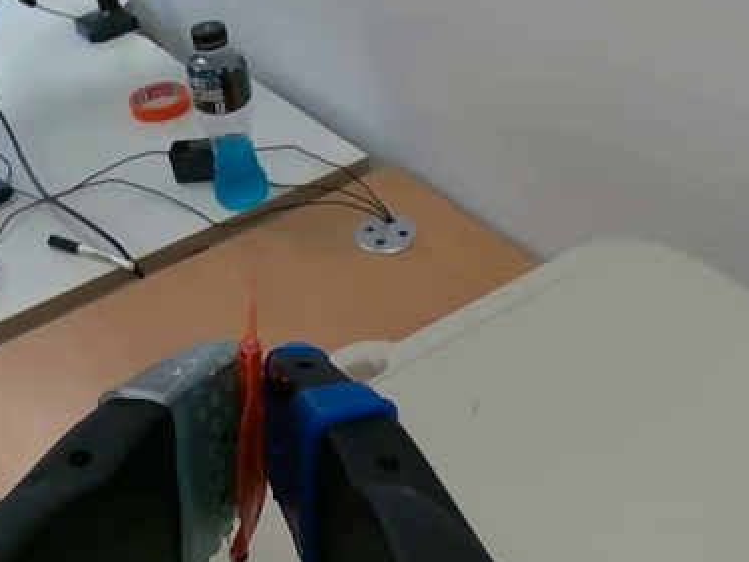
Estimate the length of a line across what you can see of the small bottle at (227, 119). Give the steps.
Physical size: about 22.8 cm
Edge pixels: (208, 23), (245, 207)
Apparent size = sqrt((245 - 208)^2 + (207 - 23)^2) = 188 px
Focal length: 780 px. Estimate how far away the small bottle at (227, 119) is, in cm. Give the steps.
Depth = focal length * physical size / apparent size = 780 * 22.8 / 188 = 94.6 cm
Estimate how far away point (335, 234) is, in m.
0.965
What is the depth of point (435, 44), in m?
0.858
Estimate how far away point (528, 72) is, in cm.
75.9
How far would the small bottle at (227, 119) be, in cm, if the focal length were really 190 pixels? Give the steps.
Depth = focal length * physical size / apparent size = 190 * 22.8 / 188 = 23.0 cm
